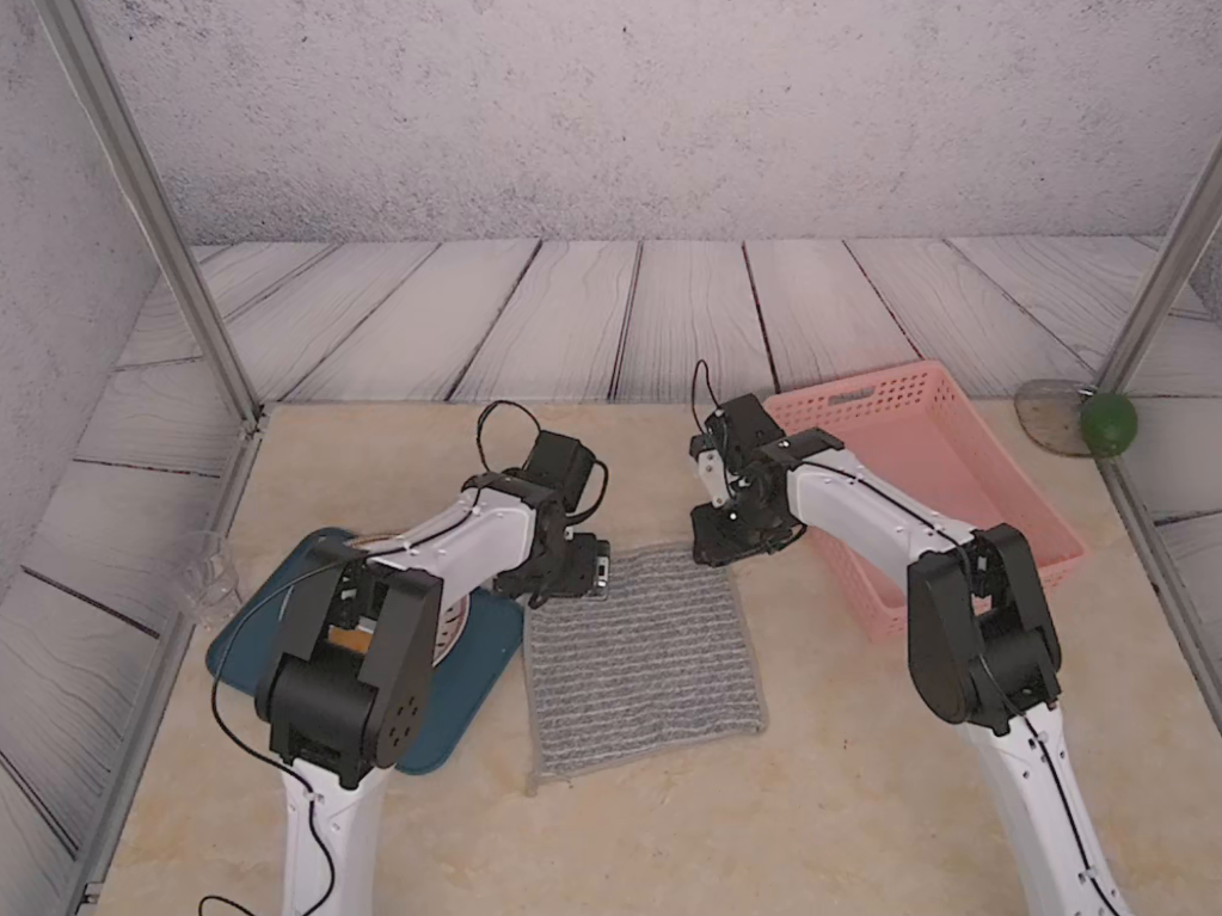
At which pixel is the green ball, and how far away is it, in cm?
(1110, 423), 116.4 cm
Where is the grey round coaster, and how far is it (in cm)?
(1054, 412), 122.9 cm
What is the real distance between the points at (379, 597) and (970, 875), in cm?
61.4
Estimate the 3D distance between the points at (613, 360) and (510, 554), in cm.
53.9
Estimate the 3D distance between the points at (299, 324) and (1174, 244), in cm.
107.9
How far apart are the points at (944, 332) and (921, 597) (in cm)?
65.4
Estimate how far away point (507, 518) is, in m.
0.72
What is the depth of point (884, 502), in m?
0.72
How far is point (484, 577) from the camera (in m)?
0.70
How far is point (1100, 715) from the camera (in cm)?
96.3
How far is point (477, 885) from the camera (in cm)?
83.8
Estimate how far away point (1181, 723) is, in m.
0.95
